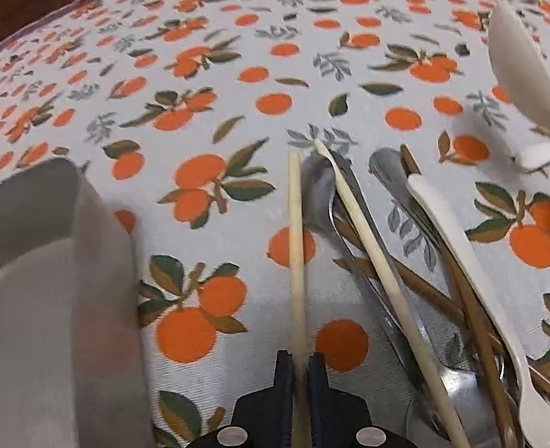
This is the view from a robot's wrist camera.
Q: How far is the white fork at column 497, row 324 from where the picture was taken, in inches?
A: 4.7 in from the camera.
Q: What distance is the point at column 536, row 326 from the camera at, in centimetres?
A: It's about 12.9 cm away.
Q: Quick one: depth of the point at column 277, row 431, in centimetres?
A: Its depth is about 8.0 cm.
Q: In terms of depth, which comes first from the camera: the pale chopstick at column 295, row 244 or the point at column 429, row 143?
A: the pale chopstick at column 295, row 244
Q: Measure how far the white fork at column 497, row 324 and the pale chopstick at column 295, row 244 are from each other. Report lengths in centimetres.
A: Roughly 9.1 cm in a straight line.
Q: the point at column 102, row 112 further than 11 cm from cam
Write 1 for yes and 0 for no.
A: 1
